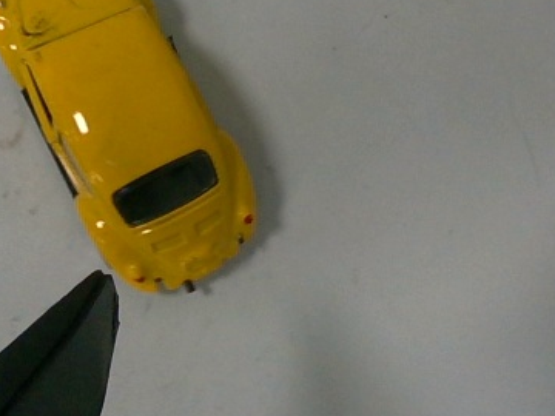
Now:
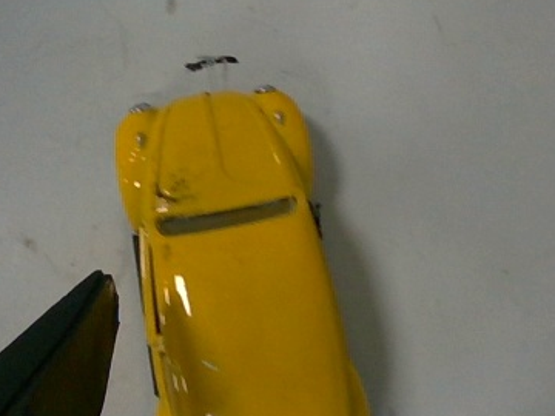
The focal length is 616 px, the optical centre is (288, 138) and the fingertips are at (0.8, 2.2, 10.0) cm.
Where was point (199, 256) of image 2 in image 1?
[64, 51]
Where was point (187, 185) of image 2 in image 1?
[47, 21]
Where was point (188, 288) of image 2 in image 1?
[62, 76]
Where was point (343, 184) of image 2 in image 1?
[186, 16]
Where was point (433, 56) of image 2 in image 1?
out of view
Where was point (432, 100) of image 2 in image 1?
out of view
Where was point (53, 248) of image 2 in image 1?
out of view
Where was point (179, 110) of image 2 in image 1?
out of view
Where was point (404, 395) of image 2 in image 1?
[276, 154]
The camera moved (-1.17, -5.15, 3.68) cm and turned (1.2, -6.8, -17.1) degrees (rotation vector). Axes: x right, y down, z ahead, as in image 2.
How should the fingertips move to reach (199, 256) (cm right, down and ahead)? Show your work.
Match in image 1: (64, 51)
Lens distortion: small
Without the rotation = (64, 51) rotated by (-1.2, 6.8, 17.1) degrees = (175, 17)
Parallax in y = 17 - 256 = -239 px
Pixels from centre = 17 - 138 = -121 px
Depth = (focal length × move down - pixels from centre × move ahead) / parallax = (616 × (-5.15) - (-121) × 3.68) / (-239) = (-3172.4 - (-445.28)) / (-239) = -2727.12 / (-239) = 11.4 cm
Right of the camera = (x - centre x) × depth / focal length = (199 - 288) × 11.4 / 616 = -1.6 cm
Down from the camera = (y - centre y) × depth / focal length = (256 - 138) × 11.4 / 616 = 2.2 cm
From the fingertips = (right, down, depth) - fingertips = (-1.6, 2.2, 11.4) - (0.8, 2.2, 10.0) = (-2.4, 0.0, 1.4) cm
If I closed now, would that point be between the fingertips? maybe
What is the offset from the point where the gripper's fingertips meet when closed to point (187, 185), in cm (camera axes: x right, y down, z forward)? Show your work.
Match in image 1: (47, 21)
Lens distortion: small
Without the rotation = (47, 21) rotated by (-1.2, 6.8, 17.1) degrees = (169, -15)
Parallax in y = -15 - 185 = -200 px
Pixels from centre = -15 - 138 = -153 px
Depth = (focal length × move down - pixels from centre × move ahead) / parallax = (616 × (-5.15) - (-153) × 3.68) / (-200) = (-3172.4 - (-563.04)) / (-200) = -2609.36 / (-200) = 13.0 cm
Right of the camera = (x - centre x) × depth / focal length = (187 - 288) × 13.0 / 616 = -2.1 cm
Down from the camera = (y - centre y) × depth / focal length = (185 - 138) × 13.0 / 616 = 1.0 cm
From the fingertips = (right, down, depth) - fingertips = (-2.1, 1.0, 13.0) - (0.8, 2.2, 10.0) = (-2.9, -1.2, 3.0) cm
If I closed now, would that point be between the fingertips? no
